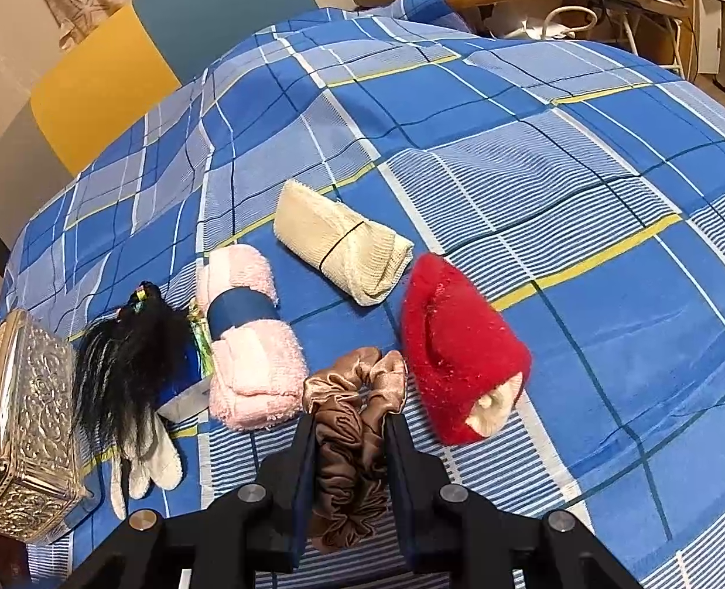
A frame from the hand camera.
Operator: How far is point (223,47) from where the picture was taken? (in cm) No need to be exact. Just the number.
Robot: 65
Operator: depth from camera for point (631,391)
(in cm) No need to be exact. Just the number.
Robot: 13
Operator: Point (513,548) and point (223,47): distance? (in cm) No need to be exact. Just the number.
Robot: 94
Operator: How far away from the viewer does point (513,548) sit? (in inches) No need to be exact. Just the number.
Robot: 2
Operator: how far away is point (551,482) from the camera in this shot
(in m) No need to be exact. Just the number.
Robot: 0.12
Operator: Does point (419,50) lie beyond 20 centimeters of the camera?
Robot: yes
